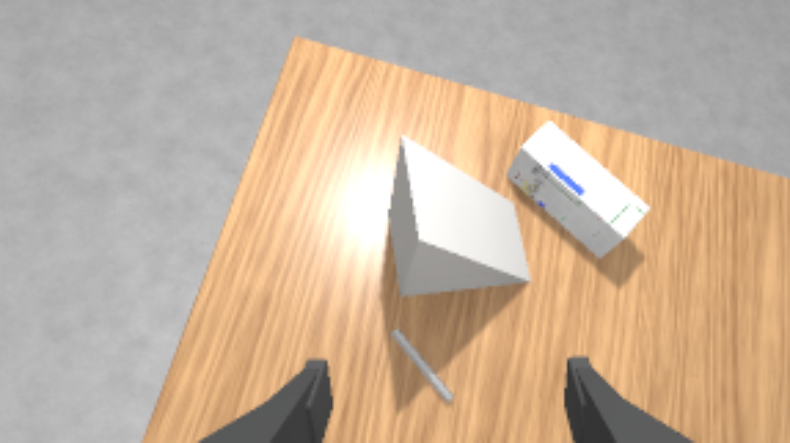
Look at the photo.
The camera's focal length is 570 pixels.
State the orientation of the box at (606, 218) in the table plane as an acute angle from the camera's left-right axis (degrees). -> 44°
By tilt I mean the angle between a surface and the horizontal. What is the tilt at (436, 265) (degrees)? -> 90°
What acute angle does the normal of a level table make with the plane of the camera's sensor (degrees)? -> 66°
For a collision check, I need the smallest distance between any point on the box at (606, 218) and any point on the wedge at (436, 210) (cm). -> 1.7 cm
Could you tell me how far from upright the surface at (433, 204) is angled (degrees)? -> 42°
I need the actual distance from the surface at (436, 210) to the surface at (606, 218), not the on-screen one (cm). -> 17.8 cm
